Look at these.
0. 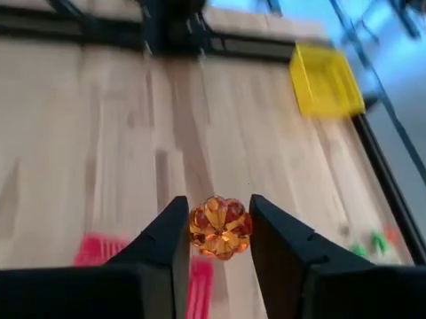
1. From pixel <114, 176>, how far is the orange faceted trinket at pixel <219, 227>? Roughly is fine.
The distance is about 35 cm.
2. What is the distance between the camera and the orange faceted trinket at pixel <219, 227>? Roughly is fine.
I'd say 10 cm.
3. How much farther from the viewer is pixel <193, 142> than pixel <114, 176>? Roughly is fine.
Looks like 7 cm.
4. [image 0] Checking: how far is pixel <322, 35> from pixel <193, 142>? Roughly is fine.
The distance is about 47 cm.
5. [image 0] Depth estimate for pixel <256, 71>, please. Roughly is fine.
That's 61 cm.
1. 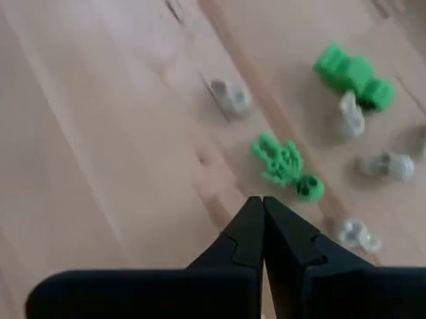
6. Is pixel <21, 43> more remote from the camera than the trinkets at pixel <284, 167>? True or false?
true
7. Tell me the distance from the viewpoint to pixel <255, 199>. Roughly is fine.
Roughly 10 cm.
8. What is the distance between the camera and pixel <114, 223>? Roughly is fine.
About 14 cm.
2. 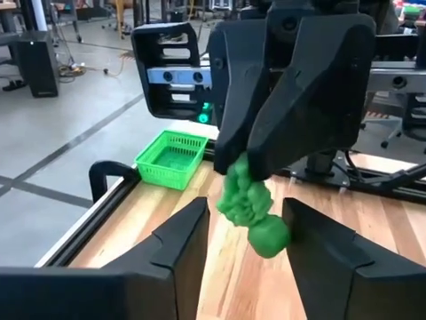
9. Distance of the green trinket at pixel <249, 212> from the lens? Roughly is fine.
Roughly 9 cm from the viewpoint.
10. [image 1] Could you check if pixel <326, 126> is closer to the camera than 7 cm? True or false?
false
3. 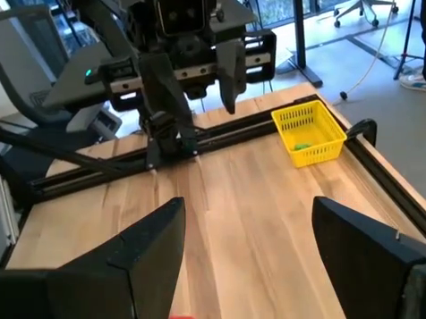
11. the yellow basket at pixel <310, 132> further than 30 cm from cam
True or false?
true
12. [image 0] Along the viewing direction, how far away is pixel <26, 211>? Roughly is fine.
Around 36 cm.
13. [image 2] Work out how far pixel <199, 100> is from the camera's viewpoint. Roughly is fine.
About 18 cm from the camera.
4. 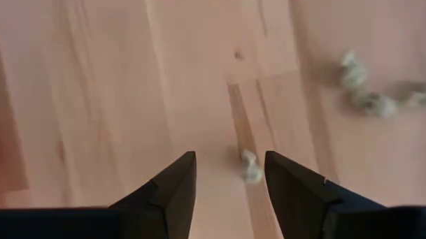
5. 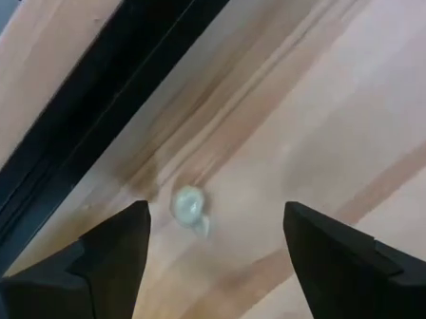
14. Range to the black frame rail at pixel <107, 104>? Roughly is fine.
That's 9 cm.
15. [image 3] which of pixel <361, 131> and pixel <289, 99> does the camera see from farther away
Pixel <289, 99> is the farther one.
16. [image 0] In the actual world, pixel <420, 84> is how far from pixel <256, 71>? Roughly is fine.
The distance is about 233 cm.
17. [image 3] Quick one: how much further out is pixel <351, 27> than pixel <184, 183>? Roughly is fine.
Depth difference is 244 cm.
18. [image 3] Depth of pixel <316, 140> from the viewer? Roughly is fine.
Somewhere near 63 cm.
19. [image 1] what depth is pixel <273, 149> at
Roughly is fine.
Approximately 12 cm.
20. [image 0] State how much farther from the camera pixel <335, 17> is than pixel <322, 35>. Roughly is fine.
Around 179 cm, I think.
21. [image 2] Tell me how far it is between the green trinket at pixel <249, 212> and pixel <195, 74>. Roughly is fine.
Best guess: 10 cm.
